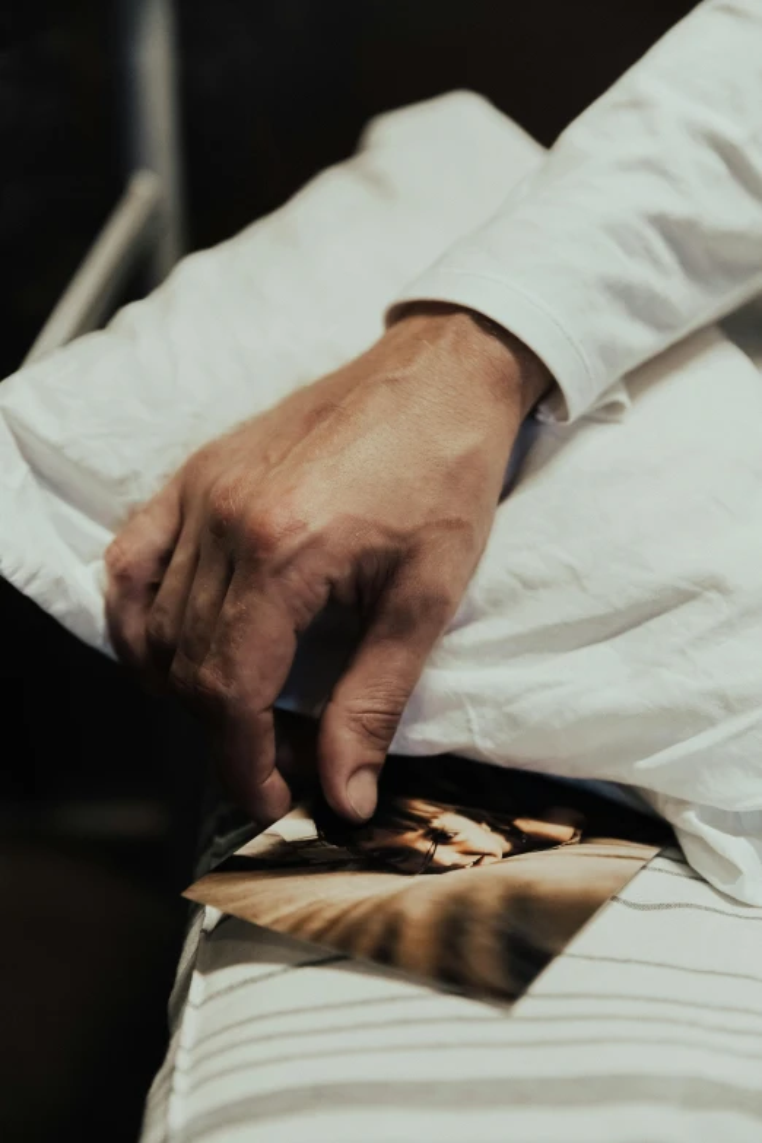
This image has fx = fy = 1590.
The printed photograph is at a depth of 492 millimeters.
Point (351, 197) is at a depth of 666 millimeters.
Point (3, 523) is at a depth of 545 millimeters.
Point (321, 843) is at a depth of 511 millimeters.
Point (641, 961) is at a depth of 460 millimeters.
